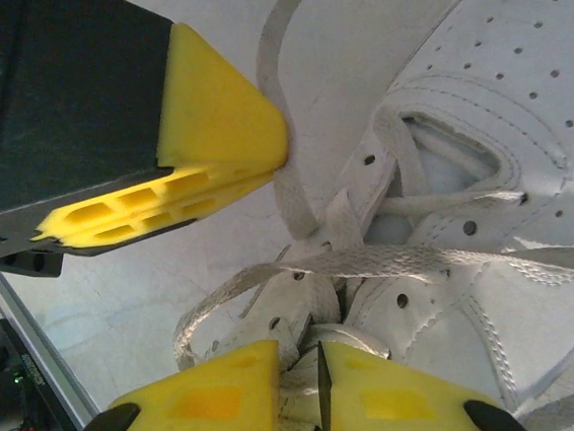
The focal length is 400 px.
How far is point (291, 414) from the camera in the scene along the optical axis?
9.8 centimetres

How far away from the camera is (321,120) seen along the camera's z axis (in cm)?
20.7

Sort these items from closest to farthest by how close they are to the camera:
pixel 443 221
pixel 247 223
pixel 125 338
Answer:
pixel 443 221 → pixel 247 223 → pixel 125 338

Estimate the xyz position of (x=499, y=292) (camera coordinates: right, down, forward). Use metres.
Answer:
(0.059, 0.021, 0.109)

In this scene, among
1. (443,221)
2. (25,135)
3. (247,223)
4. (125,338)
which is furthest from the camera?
(125,338)

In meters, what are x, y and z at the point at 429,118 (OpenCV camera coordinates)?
(0.039, -0.026, 0.107)

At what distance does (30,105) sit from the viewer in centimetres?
7.8

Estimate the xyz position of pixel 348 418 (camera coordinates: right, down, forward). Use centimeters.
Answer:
(0.9, 3.1, 6.1)

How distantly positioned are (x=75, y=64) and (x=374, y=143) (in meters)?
0.077

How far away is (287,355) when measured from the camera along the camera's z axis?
0.100 meters

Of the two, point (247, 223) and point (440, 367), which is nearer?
point (440, 367)

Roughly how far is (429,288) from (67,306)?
359mm

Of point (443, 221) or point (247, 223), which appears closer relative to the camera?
point (443, 221)

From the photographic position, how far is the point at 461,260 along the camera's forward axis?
0.103 m

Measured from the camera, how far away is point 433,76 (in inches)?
4.43

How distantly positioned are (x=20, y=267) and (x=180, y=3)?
0.234 m

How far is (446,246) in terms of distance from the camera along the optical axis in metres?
0.105

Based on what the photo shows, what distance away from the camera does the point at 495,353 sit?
110mm

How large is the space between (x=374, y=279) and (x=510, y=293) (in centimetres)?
3.9

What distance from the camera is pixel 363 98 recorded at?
0.193 meters

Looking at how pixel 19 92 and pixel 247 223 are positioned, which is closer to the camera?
pixel 19 92

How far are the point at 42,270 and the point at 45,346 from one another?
0.327 metres
